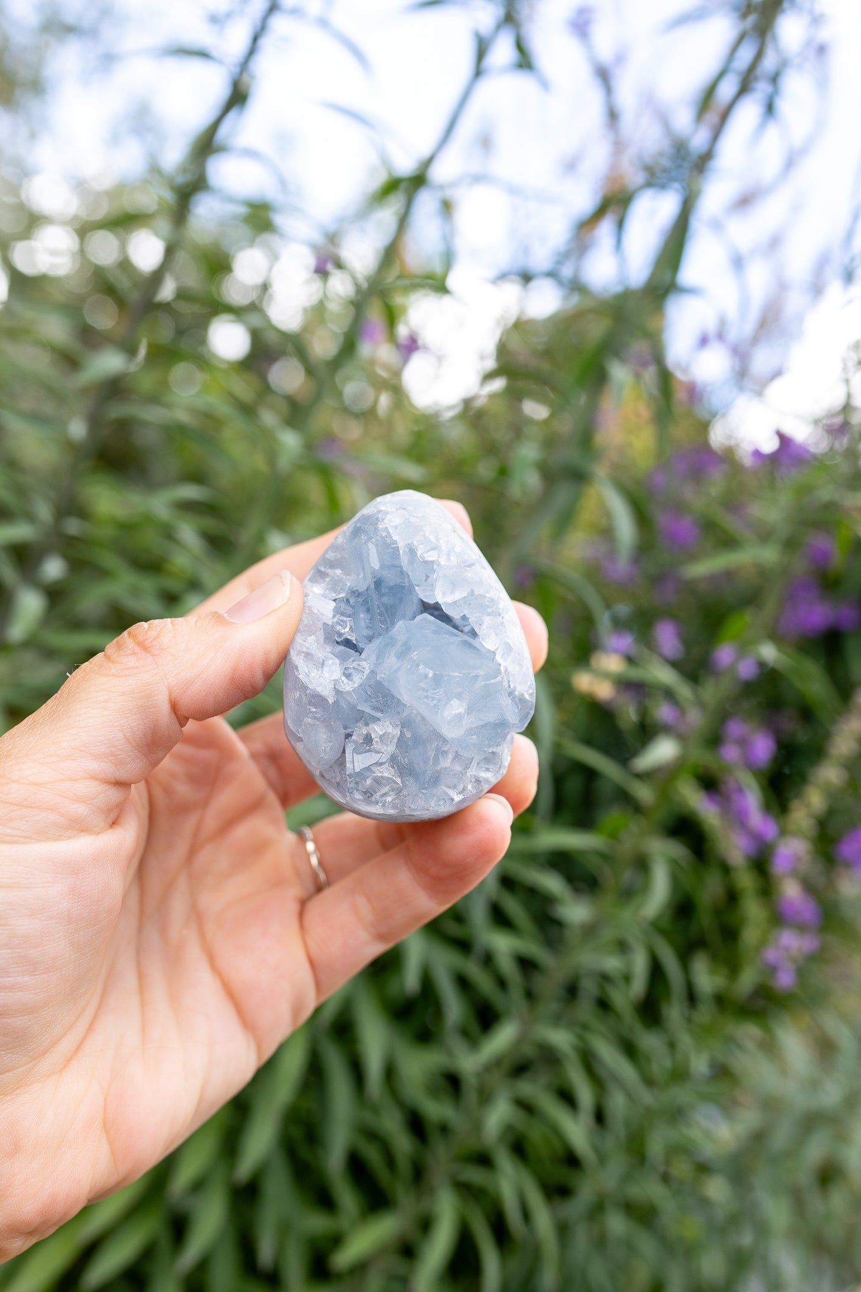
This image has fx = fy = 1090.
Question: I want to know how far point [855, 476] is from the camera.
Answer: About 50.1 centimetres.

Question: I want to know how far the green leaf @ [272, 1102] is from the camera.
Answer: About 48.2 centimetres.

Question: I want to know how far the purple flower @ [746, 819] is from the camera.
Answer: About 60.0 centimetres.

